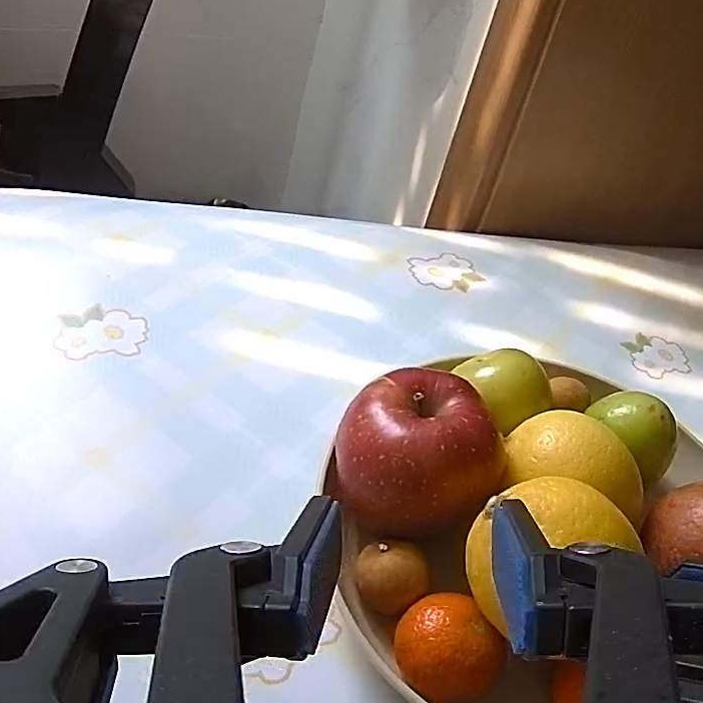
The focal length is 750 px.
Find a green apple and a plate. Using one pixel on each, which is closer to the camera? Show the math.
Green apple: at (635, 418), depth ≈ 30.4 cm
Plate: at (518, 697), depth ≈ 23.7 cm
Depths: 23.7 < 30.4
Closer: plate
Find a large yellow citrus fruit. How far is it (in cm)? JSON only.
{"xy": [574, 512], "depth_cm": 21.3}
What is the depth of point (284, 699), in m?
0.23
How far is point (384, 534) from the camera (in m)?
0.26
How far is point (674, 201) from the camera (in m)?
0.55
